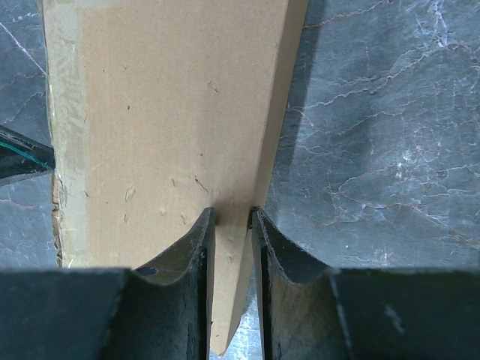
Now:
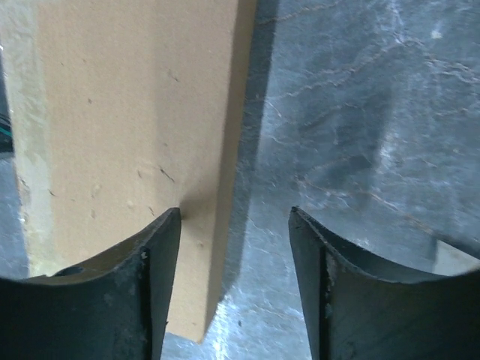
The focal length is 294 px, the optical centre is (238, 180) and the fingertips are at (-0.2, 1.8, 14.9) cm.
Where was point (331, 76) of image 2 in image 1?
[366, 83]
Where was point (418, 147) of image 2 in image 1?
[464, 156]
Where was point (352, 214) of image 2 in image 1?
[389, 227]
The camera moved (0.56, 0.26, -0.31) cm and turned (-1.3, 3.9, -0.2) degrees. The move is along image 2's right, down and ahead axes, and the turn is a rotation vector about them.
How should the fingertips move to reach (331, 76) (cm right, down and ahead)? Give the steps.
Match in image 1: (366, 83)
Lens distortion: small, but the shift is too small to rely on once the turn is undone
Depth ≈ 14.0 cm
Right of the camera = (x - centre x) × depth / focal length = (331 - 238) × 14.0 / 294 = 4.4 cm
Down from the camera = (y - centre y) × depth / focal length = (76 - 180) × 14.0 / 294 = -5.0 cm
From the fingertips = (right, down, depth) - fingertips = (4.4, -5.0, 14.0) - (-0.2, 1.8, 14.9) = (4.6, -6.8, -0.9) cm
Is that point where the fingertips would close? no
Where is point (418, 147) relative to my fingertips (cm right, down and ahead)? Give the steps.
Match in image 1: (464, 156)
Lens distortion: small
Without the rotation = (464, 156) rotated by (1.3, -3.9, 0.2) degrees = (434, 151)
Disparity in x = 434 - 418 = 16 px
Pixels from centre = 434 - 238 = 196 px
Depth = (focal length × move right - pixels from centre × move ahead) / disparity = (294 × 0.56 - 196 × (-0.31)) / 16 = (164.64 - (-60.76)) / 16 = 225.4 / 16 = 14.1 cm
Right of the camera = (x - centre x) × depth / focal length = (418 - 238) × 14.1 / 294 = 8.6 cm
Down from the camera = (y - centre y) × depth / focal length = (147 - 180) × 14.1 / 294 = -1.6 cm
From the fingertips = (right, down, depth) - fingertips = (8.6, -1.6, 14.1) - (-0.2, 1.8, 14.9) = (8.8, -3.4, -0.8) cm
Is that point where the fingertips would close? no
